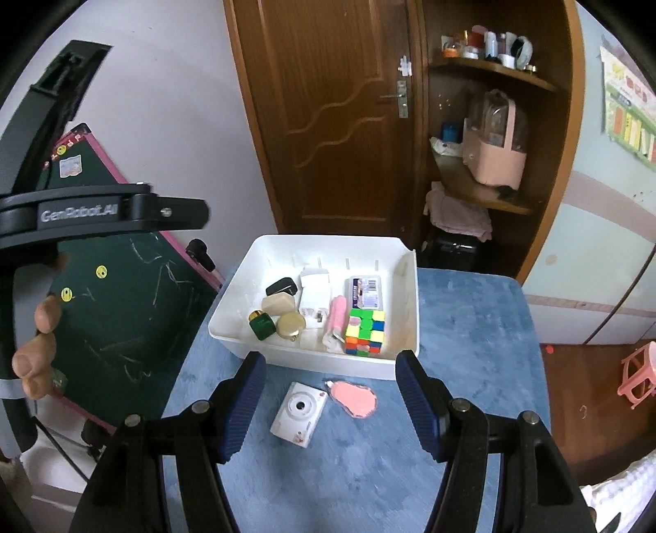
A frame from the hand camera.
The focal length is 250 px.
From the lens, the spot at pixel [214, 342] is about forty-four centimetres away.
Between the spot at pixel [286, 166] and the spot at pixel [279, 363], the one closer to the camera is the spot at pixel [279, 363].
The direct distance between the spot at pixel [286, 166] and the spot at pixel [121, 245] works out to one hundred five centimetres.
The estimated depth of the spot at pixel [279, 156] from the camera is one hundred twenty-three centimetres.
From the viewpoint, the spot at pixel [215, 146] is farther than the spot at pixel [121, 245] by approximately forty-seven centimetres.
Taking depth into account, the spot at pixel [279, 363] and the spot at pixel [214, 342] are fifteen centimetres apart.
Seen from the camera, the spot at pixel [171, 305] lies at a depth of fifty-four centimetres.
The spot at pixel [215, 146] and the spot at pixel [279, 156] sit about forty-one centimetres from each other.
